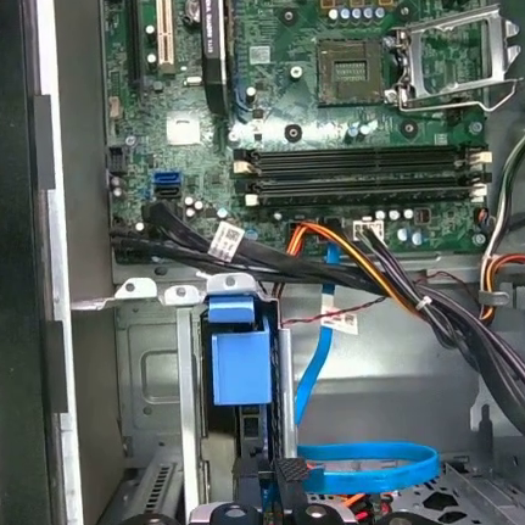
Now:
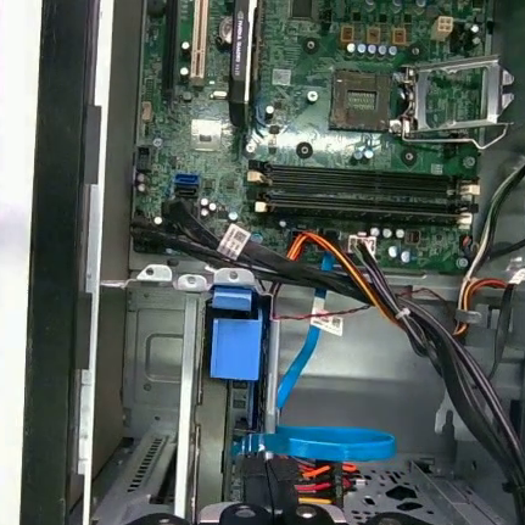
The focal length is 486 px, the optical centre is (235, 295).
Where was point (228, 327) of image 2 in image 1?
[229, 342]
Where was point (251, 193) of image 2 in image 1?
[239, 185]
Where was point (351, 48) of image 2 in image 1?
[333, 14]
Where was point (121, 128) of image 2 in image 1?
[86, 127]
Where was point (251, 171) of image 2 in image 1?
[237, 161]
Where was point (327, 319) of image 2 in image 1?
[339, 318]
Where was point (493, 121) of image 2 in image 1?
[500, 78]
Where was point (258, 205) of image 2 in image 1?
[249, 198]
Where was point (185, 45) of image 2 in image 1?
[150, 29]
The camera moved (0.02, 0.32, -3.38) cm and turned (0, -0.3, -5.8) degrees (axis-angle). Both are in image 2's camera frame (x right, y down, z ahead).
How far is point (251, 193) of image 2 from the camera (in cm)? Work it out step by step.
In image 1: (239, 185)
Lens distortion: small
Corrected for the turn = (239, 185) rotated by (0, 0.3, 5.8) degrees = (253, 186)
Parallax in y = 186 - 193 = -7 px, too small to triangulate
Depth ~ 33.7 cm
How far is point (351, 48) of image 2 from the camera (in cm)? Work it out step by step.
In image 1: (333, 14)
Lens distortion: small
Corrected for the turn = (333, 14) rotated by (0, 0.3, 5.8) degrees = (364, 25)
Parallax in y = 25 - 48 = -23 px
Pixels from centre = 25 - 295 = -270 px
Depth = (focal length * move down - pixels from centre * move ahead) / parallax = (486 * 0.32 - (-270) * (-3.38)) / (-23) = (155.52 - 912.6) / (-23) = -757.08 / (-23) = 32.9 cm
